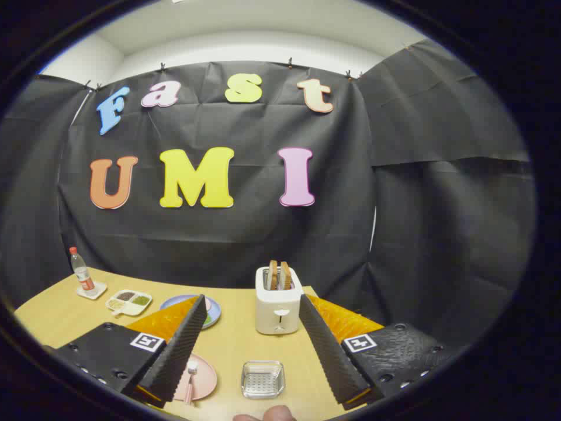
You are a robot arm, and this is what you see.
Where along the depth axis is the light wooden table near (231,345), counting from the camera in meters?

0.345 meters.

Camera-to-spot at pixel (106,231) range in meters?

0.603 meters.

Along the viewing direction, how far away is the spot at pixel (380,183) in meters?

0.834 meters.

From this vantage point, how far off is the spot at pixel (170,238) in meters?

0.710 meters.

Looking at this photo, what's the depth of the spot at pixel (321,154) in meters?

0.841 meters.

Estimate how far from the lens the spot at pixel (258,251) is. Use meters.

0.799 meters.

